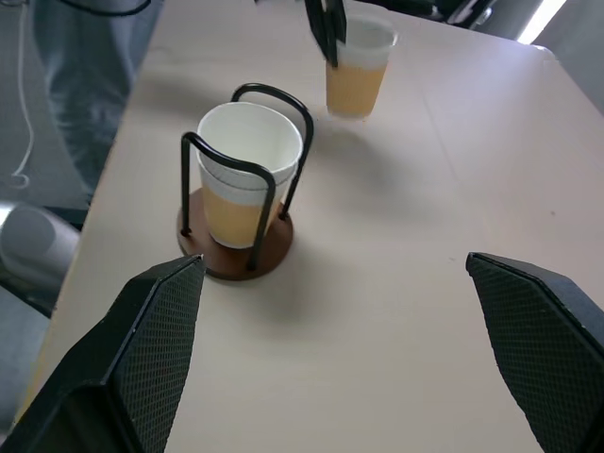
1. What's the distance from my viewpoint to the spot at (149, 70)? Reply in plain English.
44.5 centimetres, roughly.
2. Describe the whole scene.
A pale tabletop fills most of the view, with a white and tan cup standing in a holder that has a round brown base and black rails. A similar cup is farther back, with a black object in front of it. Dark textured gripper fingers reach in from the lower corners, and blue-grey cloth is visible beyond the table's left edge.
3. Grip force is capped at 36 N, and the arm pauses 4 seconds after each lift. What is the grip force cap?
36 N
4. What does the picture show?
Two white and tan cups are on a pale table, one of them in a holder with black rails, seen between two black gripper fingers.
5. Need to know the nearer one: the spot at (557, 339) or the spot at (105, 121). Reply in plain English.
The spot at (557, 339) is closer to the camera.
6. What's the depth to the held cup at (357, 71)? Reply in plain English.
It's 37.6 centimetres away.
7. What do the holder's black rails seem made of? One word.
Metal
